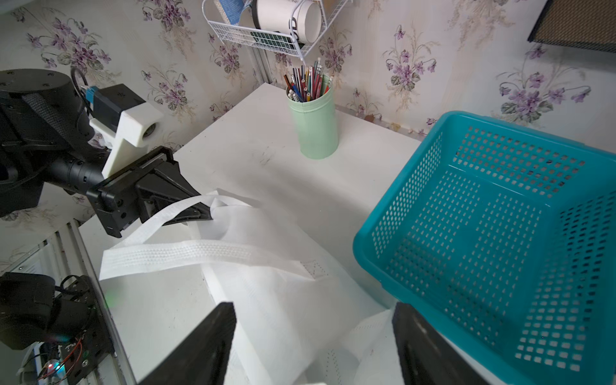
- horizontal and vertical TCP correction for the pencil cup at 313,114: right 0 centimeters / up 2 centimeters
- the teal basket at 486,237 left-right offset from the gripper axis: right 31 centimeters
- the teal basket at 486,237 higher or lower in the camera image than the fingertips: higher
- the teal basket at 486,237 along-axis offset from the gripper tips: 25 centimeters
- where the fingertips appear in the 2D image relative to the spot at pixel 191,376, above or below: above
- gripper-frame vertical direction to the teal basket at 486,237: down
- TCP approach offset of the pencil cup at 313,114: 41 centimeters
